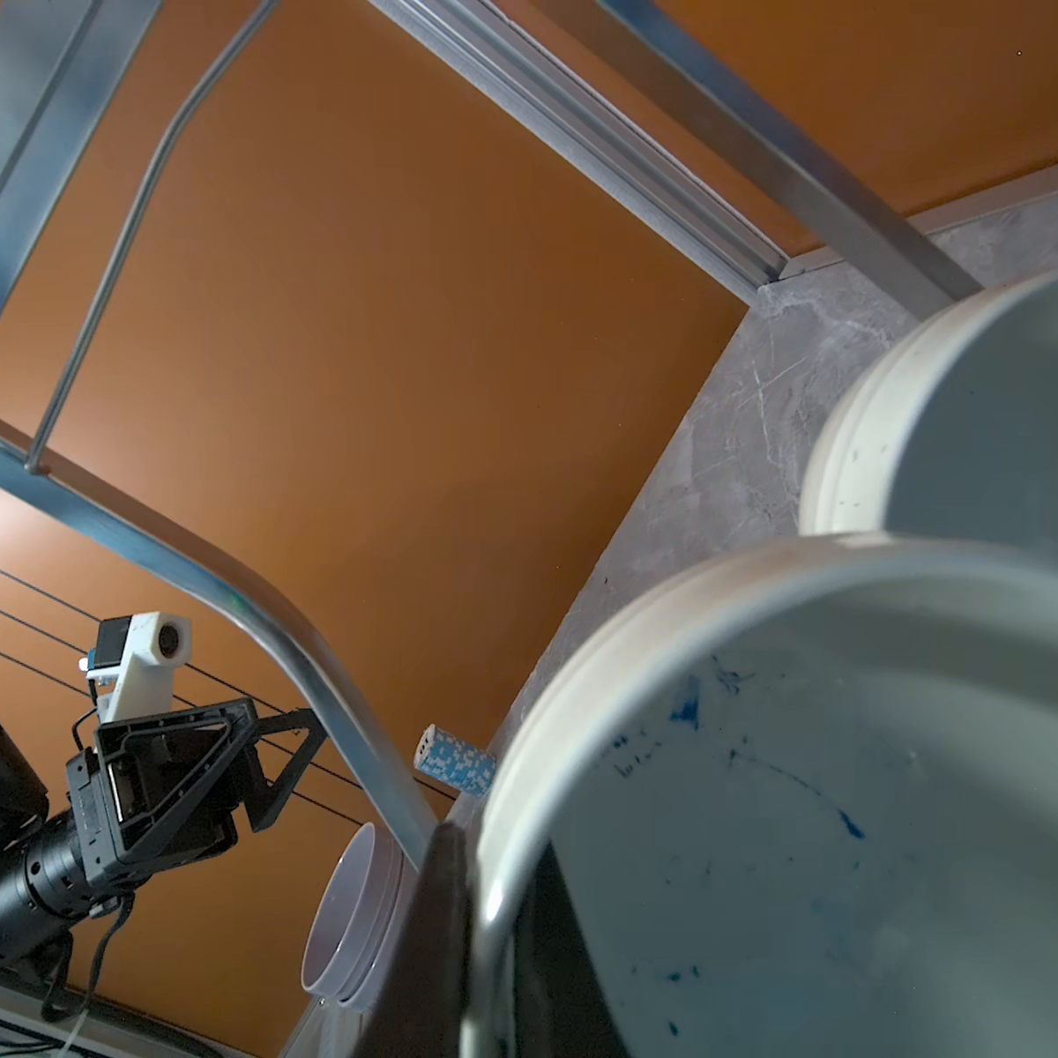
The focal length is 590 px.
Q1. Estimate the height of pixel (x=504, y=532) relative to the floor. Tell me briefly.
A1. It's 0.077 m up.

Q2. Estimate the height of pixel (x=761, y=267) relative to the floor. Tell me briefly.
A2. Its height is 0.000 m.

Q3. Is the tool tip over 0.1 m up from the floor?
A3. Yep

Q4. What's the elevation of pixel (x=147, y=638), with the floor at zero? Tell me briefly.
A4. Its height is 0.292 m.

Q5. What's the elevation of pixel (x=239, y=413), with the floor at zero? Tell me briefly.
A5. Its height is 0.356 m.

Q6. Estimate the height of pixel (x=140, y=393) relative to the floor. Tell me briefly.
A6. Its height is 0.438 m.

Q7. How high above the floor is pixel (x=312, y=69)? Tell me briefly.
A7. Its height is 0.442 m.

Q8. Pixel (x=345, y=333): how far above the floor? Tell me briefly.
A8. It's 0.309 m up.

